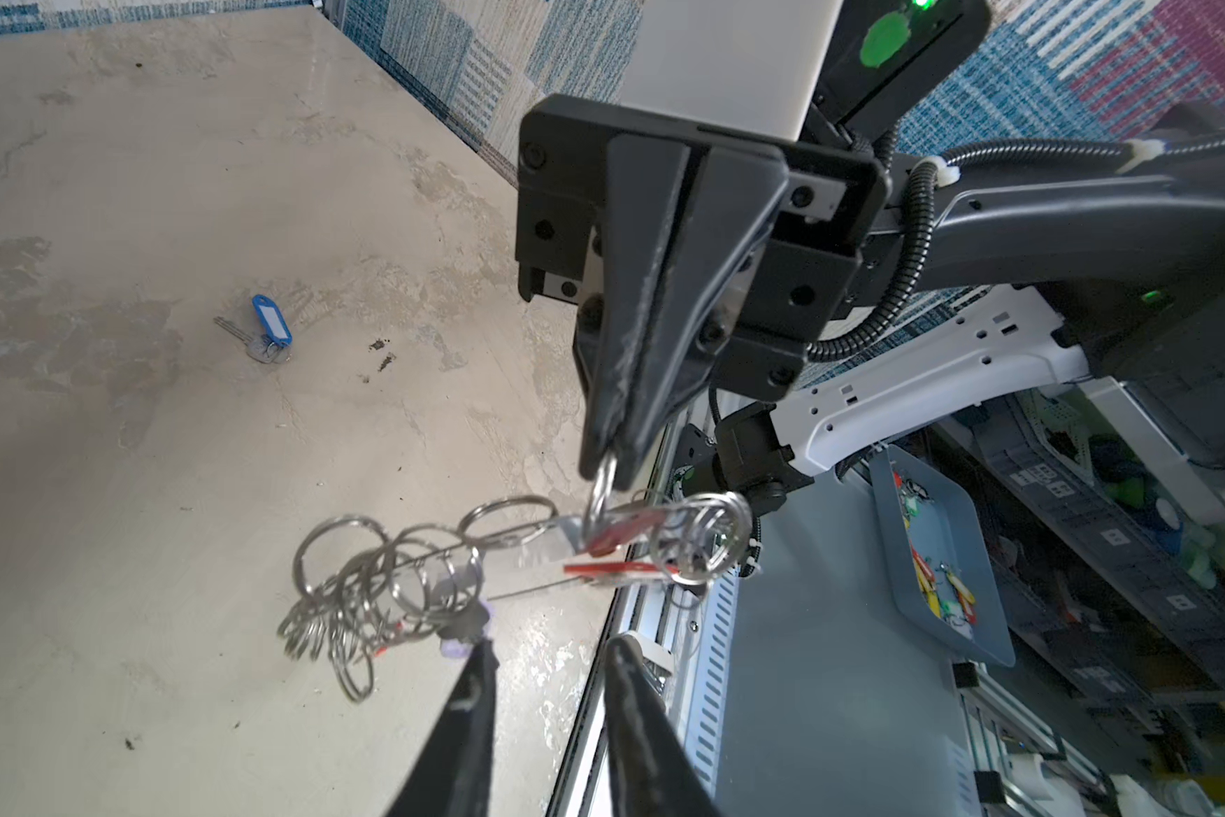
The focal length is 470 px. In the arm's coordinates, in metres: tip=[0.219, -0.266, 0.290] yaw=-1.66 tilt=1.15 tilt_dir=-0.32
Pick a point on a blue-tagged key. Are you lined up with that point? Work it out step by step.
Blue-tagged key: pixel (266, 307)
Going straight down, the gripper lands at: (545, 662)
Error right in the picture ≈ -0.125 m
Error up in the picture ≈ 0.274 m
Picture right, in the arm's axes = (cos(yaw), sin(yaw)) = (cos(-1.66), sin(-1.66)) = (-0.089, -0.996)
Picture up, in the arm's axes = (-sin(yaw), cos(yaw)) = (0.996, -0.089)
Move = error right × picture right + error up × picture up = -0.125 × (-0.089, -0.996) + 0.274 × (0.996, -0.089) = (0.284, 0.100) m
Goal = tip + move = (0.219, -0.266) + (0.284, 0.100) = (0.503, -0.166) m
Length of the move = √(0.284² + 0.100²) = 0.301 m
Lined up (within 0.02 m)? 0.301 ≥ 0.02, so no
